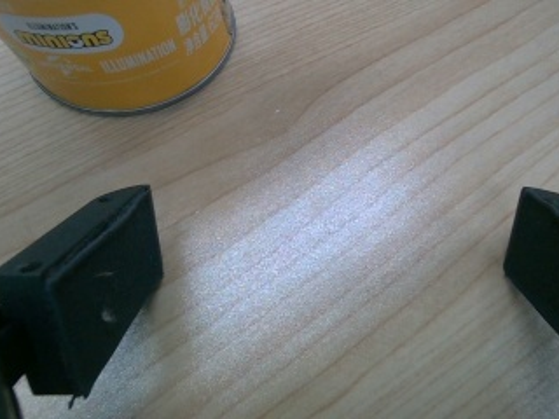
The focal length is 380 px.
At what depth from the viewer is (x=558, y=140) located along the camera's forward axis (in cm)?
10.9

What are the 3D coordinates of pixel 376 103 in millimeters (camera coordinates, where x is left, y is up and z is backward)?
(-31, 34, -118)

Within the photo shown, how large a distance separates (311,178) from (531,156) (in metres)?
0.067

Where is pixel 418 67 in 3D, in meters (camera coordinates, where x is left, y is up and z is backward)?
(-0.046, 0.048, -0.123)

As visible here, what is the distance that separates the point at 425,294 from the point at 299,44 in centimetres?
9.1

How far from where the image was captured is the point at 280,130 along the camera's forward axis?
0.116 meters

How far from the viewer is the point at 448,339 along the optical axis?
8.9 centimetres

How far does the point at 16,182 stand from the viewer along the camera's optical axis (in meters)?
0.114

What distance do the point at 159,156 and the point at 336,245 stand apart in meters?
0.058

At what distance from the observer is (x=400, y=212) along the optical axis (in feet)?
0.338

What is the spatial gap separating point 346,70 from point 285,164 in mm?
41

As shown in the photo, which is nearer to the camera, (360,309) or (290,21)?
(360,309)

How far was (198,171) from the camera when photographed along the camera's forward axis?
11.2 cm

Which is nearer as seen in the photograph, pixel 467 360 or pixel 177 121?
pixel 467 360

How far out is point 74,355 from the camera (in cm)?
6.4

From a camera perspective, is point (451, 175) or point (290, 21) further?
point (290, 21)

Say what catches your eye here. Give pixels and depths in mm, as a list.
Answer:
- can [107,53]: 100 mm

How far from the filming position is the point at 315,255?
100 mm
